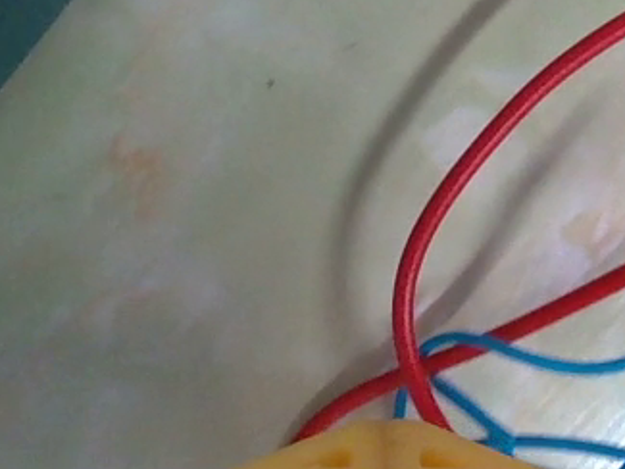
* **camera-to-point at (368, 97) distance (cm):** 12.9
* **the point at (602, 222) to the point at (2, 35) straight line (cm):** 9.9
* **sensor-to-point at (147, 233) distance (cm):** 13.1
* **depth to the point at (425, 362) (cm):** 12.6
